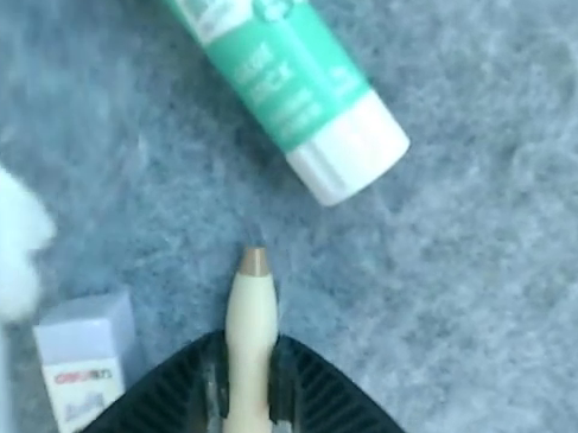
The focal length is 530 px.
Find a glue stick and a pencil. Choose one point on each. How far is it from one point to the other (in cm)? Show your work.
Glue stick: at (272, 67), depth ~ 9.0 cm
Pencil: at (249, 291), depth ~ 11.4 cm
Gap across the image ~ 4.0 cm
Depth gap = 11.4 - 9.0 = 2.4 cm
Straight-line distance = sqrt(gap across the image**2 + depth gap**2) = sqrt(4.0**2 + 2.4**2) = 4.7 cm
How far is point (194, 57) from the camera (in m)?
0.105
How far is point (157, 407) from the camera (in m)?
0.099
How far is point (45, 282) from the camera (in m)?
0.117
